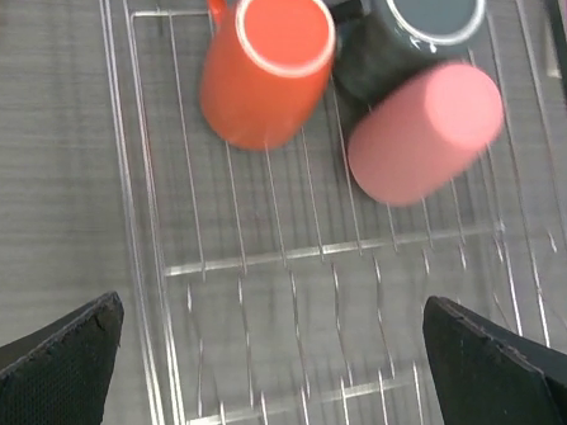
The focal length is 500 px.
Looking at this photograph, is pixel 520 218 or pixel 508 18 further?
pixel 508 18

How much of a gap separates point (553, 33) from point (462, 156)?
0.449 ft

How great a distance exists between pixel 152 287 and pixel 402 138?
0.208m

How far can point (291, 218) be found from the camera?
401 mm

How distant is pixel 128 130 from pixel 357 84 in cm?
17.8

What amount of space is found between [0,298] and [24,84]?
0.158m

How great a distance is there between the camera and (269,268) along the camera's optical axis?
1.281 ft

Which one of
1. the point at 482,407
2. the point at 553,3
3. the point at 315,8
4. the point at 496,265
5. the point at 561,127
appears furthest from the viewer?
the point at 561,127

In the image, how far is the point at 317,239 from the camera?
402 millimetres

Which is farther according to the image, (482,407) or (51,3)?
(51,3)

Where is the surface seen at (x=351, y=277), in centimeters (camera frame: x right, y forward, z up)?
(5.6, 40.3, -5.3)

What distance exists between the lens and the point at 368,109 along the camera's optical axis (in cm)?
42.9

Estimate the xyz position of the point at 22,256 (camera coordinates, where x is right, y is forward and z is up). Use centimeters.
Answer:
(-18.6, 35.4, -3.2)

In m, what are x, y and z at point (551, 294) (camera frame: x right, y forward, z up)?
(0.241, 0.439, -0.074)

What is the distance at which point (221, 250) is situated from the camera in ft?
1.262

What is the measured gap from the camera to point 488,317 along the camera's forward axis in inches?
16.68

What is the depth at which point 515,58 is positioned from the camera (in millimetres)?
472

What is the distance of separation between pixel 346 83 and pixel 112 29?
0.612ft

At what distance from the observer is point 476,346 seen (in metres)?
0.109

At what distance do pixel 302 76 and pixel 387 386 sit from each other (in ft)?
0.830

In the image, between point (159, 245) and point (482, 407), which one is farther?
point (159, 245)

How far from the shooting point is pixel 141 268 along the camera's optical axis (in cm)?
37.1

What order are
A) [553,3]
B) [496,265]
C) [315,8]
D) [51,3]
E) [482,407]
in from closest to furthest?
[482,407]
[315,8]
[553,3]
[51,3]
[496,265]
